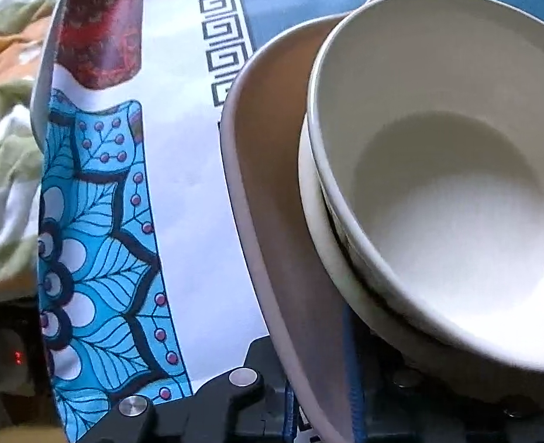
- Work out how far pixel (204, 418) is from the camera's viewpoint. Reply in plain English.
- Seen from the camera, pixel (204, 418) lies at a depth of 2.6 in.
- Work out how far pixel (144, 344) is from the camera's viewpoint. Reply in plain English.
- Seen from the camera, pixel (144, 344) lies at a depth of 5.4 in.
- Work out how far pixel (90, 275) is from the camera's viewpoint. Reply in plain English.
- Seen from the camera, pixel (90, 275) lies at a depth of 5.6 in.
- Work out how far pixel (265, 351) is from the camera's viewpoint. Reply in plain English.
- Seen from the camera, pixel (265, 351) lies at a depth of 3.6 in.
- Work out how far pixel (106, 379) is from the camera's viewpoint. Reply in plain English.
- Seen from the camera, pixel (106, 379) lies at a depth of 5.1 in.
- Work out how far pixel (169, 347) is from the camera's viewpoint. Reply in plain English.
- Seen from the camera, pixel (169, 347) lies at a depth of 5.3 in.
